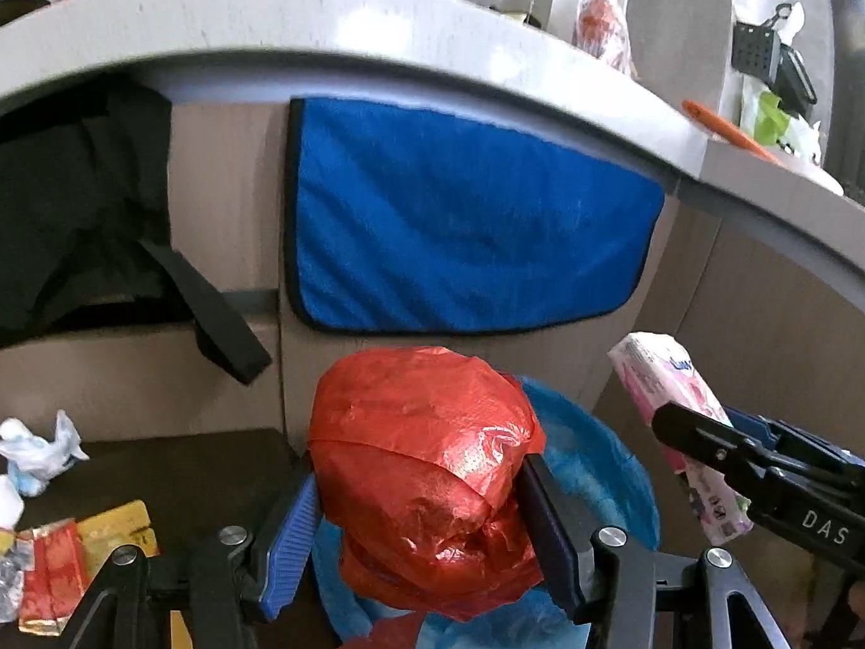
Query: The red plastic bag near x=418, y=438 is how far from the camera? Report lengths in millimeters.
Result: 96
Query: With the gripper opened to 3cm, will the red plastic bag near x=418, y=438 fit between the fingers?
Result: no
